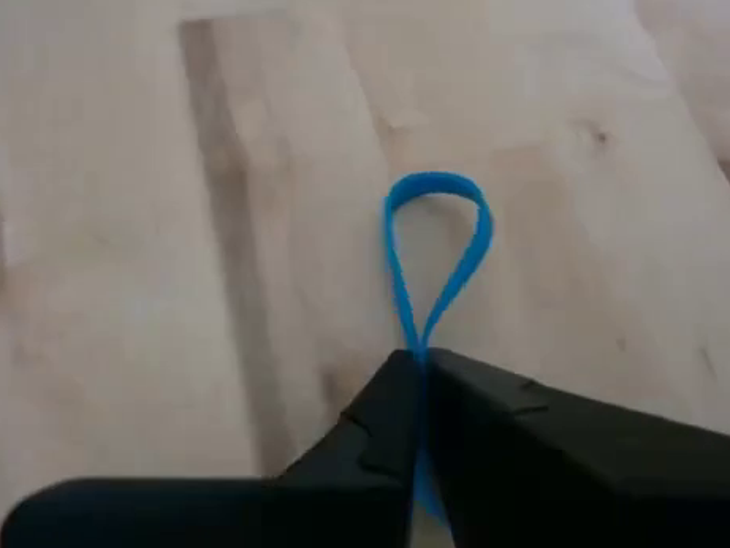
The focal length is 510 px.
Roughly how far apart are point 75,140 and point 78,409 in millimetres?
61

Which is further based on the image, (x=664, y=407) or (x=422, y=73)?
(x=422, y=73)

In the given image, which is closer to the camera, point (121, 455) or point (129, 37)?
point (121, 455)

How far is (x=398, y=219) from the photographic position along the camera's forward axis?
115 mm

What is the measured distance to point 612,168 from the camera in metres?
0.123

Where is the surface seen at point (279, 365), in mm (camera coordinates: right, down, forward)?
(-17, 18, 103)

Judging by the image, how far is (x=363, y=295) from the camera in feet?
0.357

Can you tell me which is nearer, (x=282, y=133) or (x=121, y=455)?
(x=121, y=455)

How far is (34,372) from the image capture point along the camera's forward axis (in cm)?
10.0

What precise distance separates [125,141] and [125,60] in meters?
0.023

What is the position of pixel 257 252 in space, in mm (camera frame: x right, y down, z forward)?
(-23, -5, 111)

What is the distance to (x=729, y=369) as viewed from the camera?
0.354 feet

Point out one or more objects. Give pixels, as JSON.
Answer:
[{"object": "blue rubber band", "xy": [434, 246]}]

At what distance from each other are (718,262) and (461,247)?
60mm

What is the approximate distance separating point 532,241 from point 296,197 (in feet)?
0.177

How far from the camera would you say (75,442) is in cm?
9.6

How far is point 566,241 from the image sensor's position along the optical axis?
4.56 inches

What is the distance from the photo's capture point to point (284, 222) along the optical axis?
11.3cm
